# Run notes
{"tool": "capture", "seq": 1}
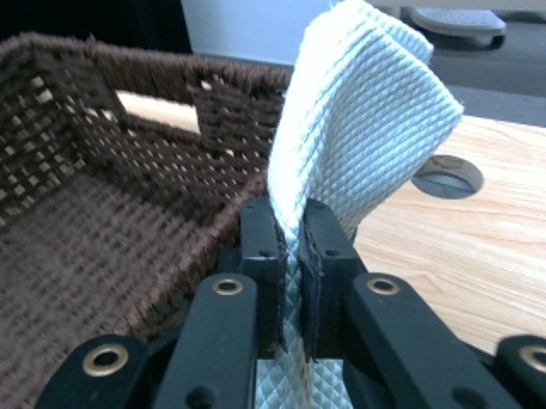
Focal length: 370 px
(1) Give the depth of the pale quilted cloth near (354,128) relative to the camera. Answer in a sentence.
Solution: Along the camera's viewing axis, the pale quilted cloth near (354,128) is 4.5 inches out.
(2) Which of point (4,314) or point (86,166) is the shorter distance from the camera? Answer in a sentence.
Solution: The nearer to the camera, of point (4,314) and point (86,166), is point (4,314).
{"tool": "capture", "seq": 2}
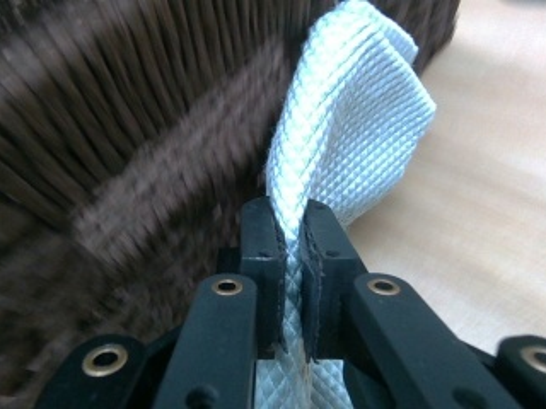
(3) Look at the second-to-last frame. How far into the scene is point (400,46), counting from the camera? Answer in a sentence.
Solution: Seen from the camera, point (400,46) lies at a depth of 4.1 inches.
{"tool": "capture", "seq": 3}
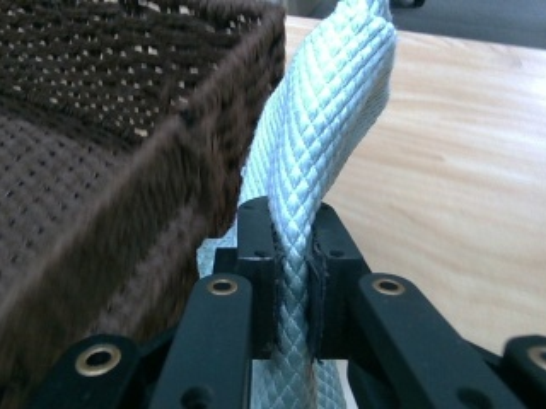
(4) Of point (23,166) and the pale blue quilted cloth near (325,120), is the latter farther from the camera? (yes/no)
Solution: no
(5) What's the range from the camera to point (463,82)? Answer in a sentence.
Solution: Measured from the camera, point (463,82) is 13.1 inches away.
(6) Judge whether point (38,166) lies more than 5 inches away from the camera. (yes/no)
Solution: yes
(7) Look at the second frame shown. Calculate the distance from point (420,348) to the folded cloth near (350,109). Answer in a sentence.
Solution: A string stretched from point (420,348) to the folded cloth near (350,109) would measure 2.8 inches.
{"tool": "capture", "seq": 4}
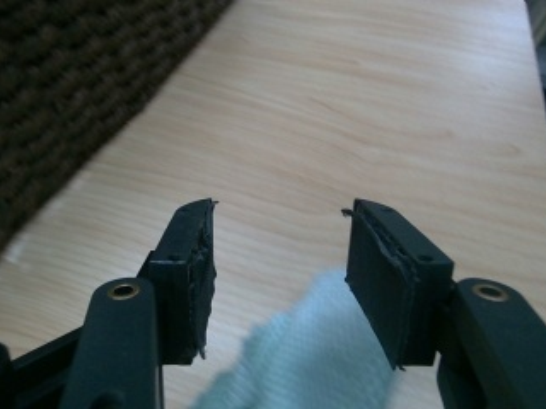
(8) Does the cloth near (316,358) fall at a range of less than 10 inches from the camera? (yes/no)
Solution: yes
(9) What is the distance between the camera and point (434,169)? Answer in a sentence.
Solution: Point (434,169) appears at a camera distance of 9.3 inches.
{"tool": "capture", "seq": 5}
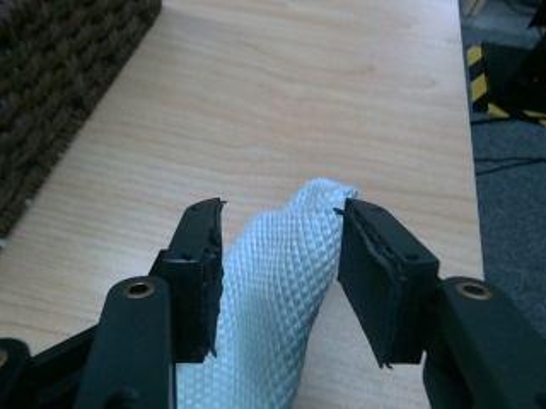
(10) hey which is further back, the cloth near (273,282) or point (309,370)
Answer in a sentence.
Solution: Comparing the cloth near (273,282) with point (309,370), the object at greater depth is point (309,370).
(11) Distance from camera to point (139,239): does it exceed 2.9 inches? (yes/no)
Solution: yes
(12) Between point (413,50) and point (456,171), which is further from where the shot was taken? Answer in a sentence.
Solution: Of the pair point (456,171) and point (413,50), the one farther out is point (413,50).
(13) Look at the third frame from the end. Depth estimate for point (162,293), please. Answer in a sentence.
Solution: The range from the camera to point (162,293) is 5.5 inches.
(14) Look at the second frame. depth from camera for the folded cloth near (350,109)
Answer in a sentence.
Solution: The picture puts the folded cloth near (350,109) at a depth of 4.2 inches.
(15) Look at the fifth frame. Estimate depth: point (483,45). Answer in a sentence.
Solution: Seen from the camera, point (483,45) lies at a depth of 54.0 inches.
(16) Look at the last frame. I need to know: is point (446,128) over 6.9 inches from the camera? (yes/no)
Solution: yes
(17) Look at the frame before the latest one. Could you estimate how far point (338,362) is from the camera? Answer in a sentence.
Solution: Point (338,362) sits 6.3 inches from the camera.
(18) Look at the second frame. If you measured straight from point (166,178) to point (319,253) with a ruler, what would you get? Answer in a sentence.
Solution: The real-world distance between point (166,178) and point (319,253) is approximately 2.0 inches.
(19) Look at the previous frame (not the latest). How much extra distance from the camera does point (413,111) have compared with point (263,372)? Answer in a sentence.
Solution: The depth of point (413,111) exceeds that of point (263,372) by 4.4 inches.
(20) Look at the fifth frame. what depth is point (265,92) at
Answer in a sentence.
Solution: Judging by eye, point (265,92) is 9.5 inches from the camera.
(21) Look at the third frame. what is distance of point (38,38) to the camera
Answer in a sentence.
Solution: The distance between the camera and point (38,38) comes out to 10.7 inches.
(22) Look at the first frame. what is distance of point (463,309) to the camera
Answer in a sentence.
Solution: The scene depth at point (463,309) is 8.2 inches.
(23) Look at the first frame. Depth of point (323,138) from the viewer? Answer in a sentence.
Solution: Looking through the camera, point (323,138) is about 3.8 inches away.
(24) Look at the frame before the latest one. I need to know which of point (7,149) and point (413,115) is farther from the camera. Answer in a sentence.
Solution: When point (7,149) and point (413,115) are compared by camera distance, the farther is point (413,115).
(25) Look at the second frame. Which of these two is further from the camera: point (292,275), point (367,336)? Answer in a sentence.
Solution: Looking at point (292,275) and point (367,336), the one further back is point (292,275).
